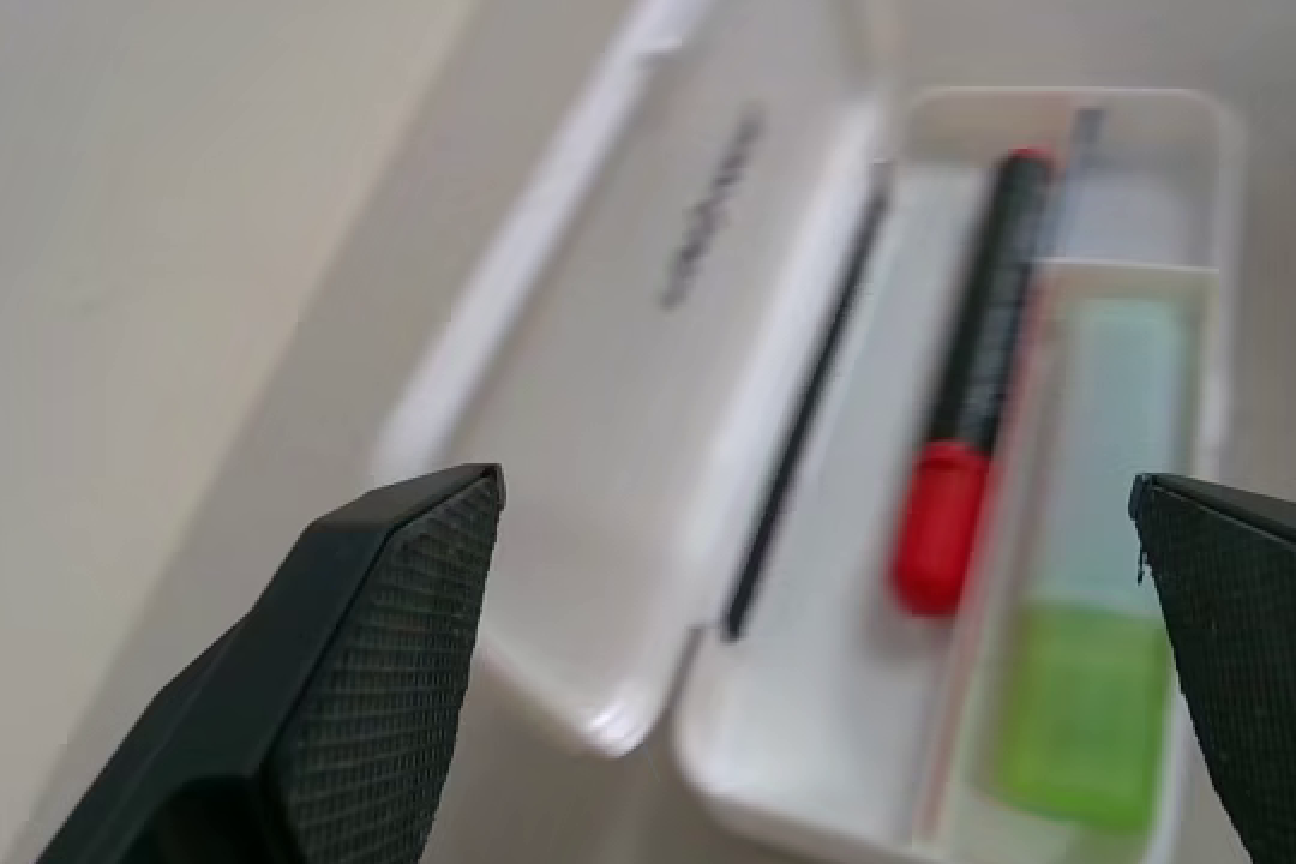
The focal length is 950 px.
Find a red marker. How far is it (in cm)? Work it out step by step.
Location: (975, 387)
Edge pixels: (940, 374), (1008, 390)
Apparent size = sqrt((1008 - 940)**2 + (390 - 374)**2) = 70 px
Physical size ~ 1.6 cm
Distance from the camera = focal length * physical size / apparent size = 950 * 1.6 / 70 = 21.7 cm
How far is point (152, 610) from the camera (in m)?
0.254
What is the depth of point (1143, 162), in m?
0.249
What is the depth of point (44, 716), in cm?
24.2
